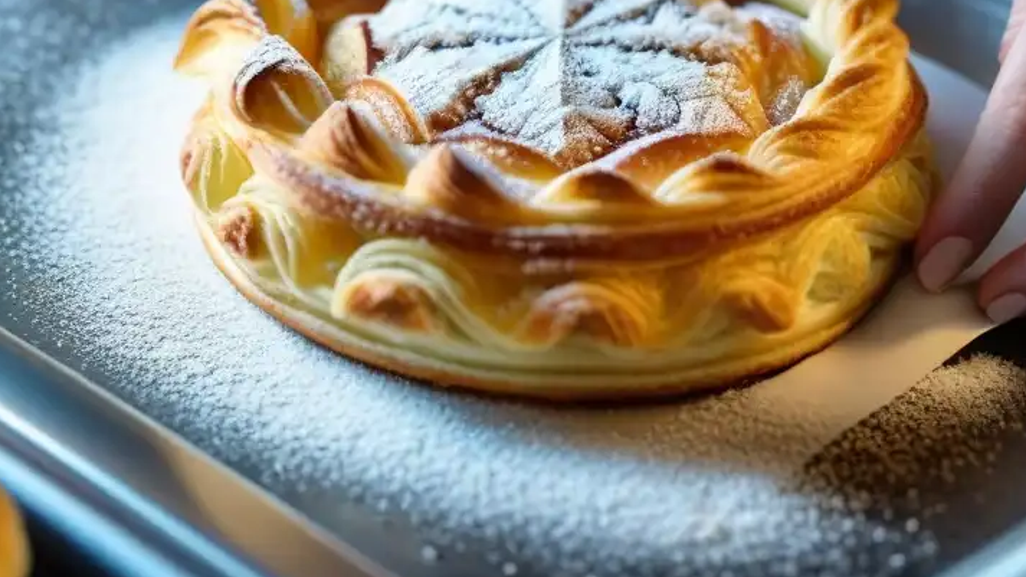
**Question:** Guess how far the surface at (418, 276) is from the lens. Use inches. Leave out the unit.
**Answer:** 24.6

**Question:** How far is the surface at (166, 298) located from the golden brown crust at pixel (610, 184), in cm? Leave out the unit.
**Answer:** 11.4

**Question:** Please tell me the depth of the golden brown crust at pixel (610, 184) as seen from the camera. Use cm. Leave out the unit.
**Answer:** 61.7

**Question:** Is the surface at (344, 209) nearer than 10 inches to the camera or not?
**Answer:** no

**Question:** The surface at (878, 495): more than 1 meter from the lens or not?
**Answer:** no

